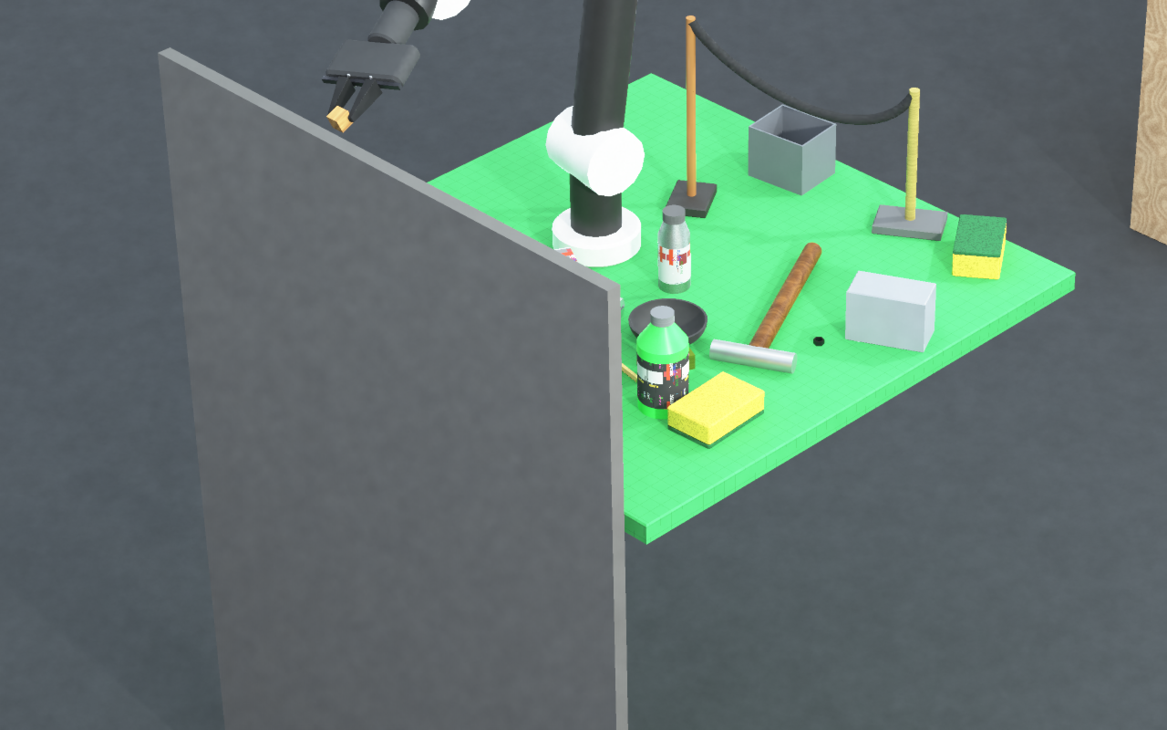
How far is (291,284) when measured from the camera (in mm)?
4415

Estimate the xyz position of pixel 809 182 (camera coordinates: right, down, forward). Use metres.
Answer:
(0.314, -0.255, 4.818)

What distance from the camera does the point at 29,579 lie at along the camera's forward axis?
5514 millimetres

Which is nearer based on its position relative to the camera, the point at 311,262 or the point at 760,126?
the point at 311,262

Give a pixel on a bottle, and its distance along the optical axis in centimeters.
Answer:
(674, 251), 457.1 centimeters

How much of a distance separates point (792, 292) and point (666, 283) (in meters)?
0.170

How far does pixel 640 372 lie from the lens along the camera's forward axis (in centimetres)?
434.2

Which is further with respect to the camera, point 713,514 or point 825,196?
point 713,514

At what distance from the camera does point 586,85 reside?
4.556m

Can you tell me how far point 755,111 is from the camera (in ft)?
22.122

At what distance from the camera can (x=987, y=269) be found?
4.613 meters

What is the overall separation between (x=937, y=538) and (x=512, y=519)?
1.459m

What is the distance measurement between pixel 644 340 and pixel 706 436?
0.144 meters

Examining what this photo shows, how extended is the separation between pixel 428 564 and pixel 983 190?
7.595ft

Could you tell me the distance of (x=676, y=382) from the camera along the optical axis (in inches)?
170.66

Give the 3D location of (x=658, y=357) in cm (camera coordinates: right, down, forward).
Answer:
(9.4, -1.0, 431.0)

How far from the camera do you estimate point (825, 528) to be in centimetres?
558.5

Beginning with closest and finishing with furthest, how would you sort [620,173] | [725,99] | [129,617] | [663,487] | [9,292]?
[663,487], [620,173], [129,617], [9,292], [725,99]
